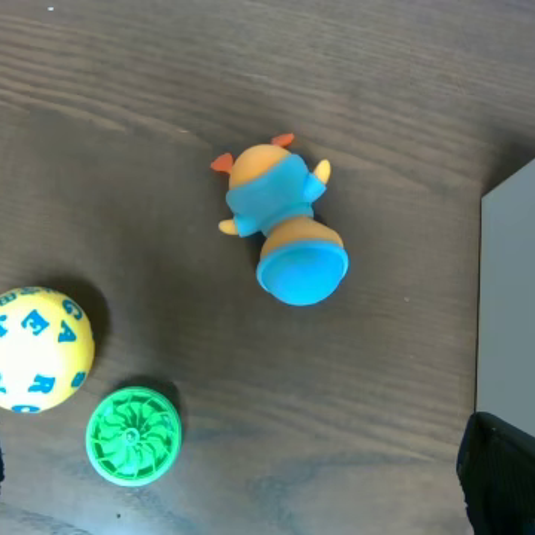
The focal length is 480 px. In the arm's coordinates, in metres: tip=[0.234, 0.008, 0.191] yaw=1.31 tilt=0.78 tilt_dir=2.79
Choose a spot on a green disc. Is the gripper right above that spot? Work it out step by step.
Green disc: pixel (133, 436)
Going straight down, the gripper lands at: (193, 431)
Gap right in the image ≈ -0.032 m
Gap up in the image ≈ -0.002 m
Image right, in the arm's axes = (cos(yaw), sin(yaw)) = (cos(1.31), sin(1.31)) = (0.258, 0.966)
Image up, in the arm's axes = (-sin(yaw), cos(yaw)) = (-0.966, 0.258)
Move = gap right * image right + gap up * image up = -0.032 * (0.258, 0.966) + (-0.002) * (-0.966, 0.258) = (-0.006, -0.031) m
Goal = tip + move = (0.234, 0.008) + (-0.006, -0.031) = (0.228, -0.023) m
Distance to move = sqrt((-0.006)^2 + (-0.031)^2) = 0.032 m
Lined up (within 0.02 m)? 0.032 >= 0.02, so no
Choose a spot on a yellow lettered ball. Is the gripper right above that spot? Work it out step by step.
Yellow lettered ball: pixel (30, 341)
Going straight down, the gripper lands at: (193, 431)
Gap right in the image ≈ -0.082 m
Gap up in the image ≈ 0.042 m
Image right, in the arm's axes = (cos(yaw), sin(yaw)) = (cos(1.31), sin(1.31)) = (0.258, 0.966)
Image up, in the arm's axes = (-sin(yaw), cos(yaw)) = (-0.966, 0.258)
Move = gap right * image right + gap up * image up = -0.082 * (0.258, 0.966) + 0.042 * (-0.966, 0.258) = (-0.062, -0.068) m
Goal = tip + move = (0.234, 0.008) + (-0.062, -0.068) = (0.172, -0.060) m
Distance to move = sqrt((-0.062)^2 + (-0.068)^2) = 0.092 m
Lined up (within 0.02 m)? 0.092 >= 0.02, so no
